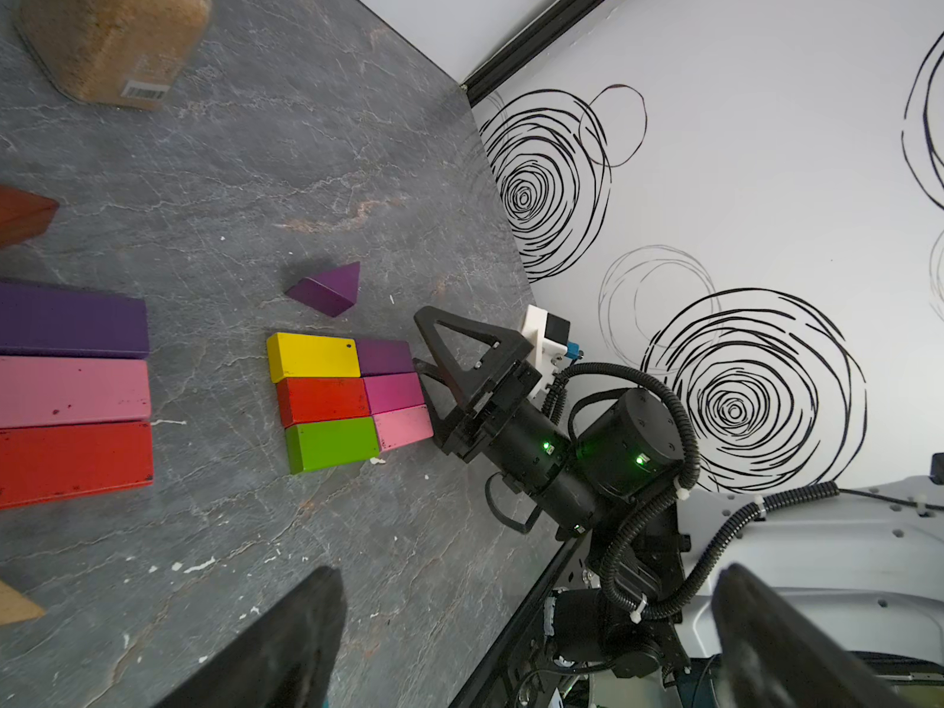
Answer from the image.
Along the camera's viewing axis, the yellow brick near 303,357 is 28 cm out.
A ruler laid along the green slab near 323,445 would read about 6 cm.
